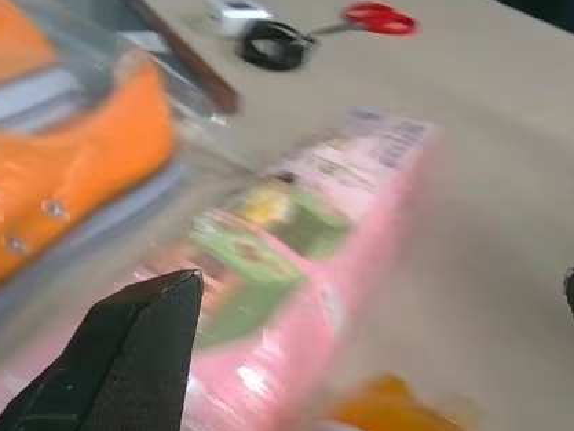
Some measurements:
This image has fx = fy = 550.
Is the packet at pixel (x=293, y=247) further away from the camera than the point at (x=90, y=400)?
yes
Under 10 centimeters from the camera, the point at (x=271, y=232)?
no
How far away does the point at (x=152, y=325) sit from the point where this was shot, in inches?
about 3.1 inches
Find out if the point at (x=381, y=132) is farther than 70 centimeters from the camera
no
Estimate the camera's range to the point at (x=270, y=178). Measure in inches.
about 9.2 inches
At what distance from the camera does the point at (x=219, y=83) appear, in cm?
about 41.5 centimeters
